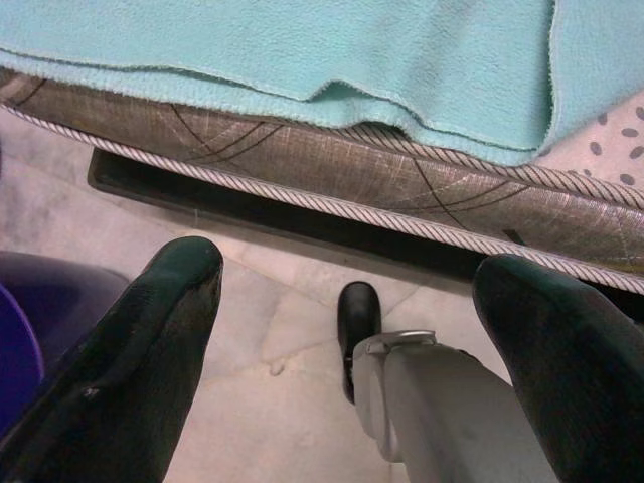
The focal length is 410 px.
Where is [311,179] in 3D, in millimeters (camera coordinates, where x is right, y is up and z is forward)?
(-9, 41, 266)

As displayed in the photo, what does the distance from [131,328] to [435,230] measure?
24.4 cm

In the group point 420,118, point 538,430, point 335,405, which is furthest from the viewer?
point 335,405

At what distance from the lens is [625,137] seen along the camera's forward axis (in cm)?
22.3

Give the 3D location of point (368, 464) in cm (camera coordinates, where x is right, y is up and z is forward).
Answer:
(7.1, -36.2, 65.4)

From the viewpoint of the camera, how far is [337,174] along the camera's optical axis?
0.835 ft

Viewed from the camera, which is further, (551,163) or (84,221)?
(84,221)

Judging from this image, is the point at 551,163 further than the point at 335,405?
No

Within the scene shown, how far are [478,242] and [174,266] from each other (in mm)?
238

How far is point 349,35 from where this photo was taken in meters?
0.22

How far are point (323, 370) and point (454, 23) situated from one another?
0.56 meters

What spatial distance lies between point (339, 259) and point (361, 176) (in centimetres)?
41.6

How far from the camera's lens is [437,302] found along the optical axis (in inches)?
25.80

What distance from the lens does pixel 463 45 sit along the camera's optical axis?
216 millimetres

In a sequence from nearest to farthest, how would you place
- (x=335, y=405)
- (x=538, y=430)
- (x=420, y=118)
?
(x=538, y=430) < (x=420, y=118) < (x=335, y=405)

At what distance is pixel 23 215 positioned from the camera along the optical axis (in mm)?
680

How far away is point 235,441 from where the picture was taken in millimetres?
667

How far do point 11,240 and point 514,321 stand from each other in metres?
0.83

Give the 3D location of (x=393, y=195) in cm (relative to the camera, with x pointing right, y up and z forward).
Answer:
(4.4, 3.0, 25.7)

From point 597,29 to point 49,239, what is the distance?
0.78 metres

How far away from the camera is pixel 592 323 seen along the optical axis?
2.69 inches

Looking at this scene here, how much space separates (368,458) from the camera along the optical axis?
2.146 ft

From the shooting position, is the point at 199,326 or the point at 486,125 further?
the point at 486,125
